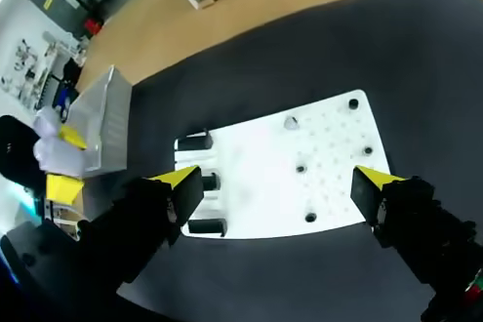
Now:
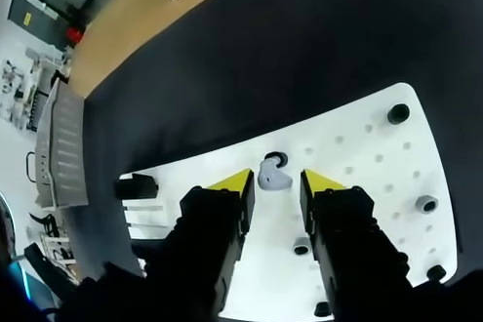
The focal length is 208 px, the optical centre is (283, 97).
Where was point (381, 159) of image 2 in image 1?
[344, 125]
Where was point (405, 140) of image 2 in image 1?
[357, 118]
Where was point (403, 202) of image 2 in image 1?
[355, 149]
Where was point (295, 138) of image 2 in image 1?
[301, 112]
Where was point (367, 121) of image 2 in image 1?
[337, 107]
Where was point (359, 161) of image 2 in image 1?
[332, 125]
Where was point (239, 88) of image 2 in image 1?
[273, 87]
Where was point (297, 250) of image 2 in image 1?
[297, 170]
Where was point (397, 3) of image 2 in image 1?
[367, 46]
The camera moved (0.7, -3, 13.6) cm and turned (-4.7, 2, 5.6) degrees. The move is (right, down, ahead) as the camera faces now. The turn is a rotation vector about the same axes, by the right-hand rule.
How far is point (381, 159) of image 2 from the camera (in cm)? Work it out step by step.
Same point in image 1: (344, 125)
Lens distortion: too large to triangulate
Estimated depth ~ 11.2 cm
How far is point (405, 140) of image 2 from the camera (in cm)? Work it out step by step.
Same point in image 1: (357, 118)
Lens distortion: too large to triangulate
Estimated depth ~ 11.1 cm
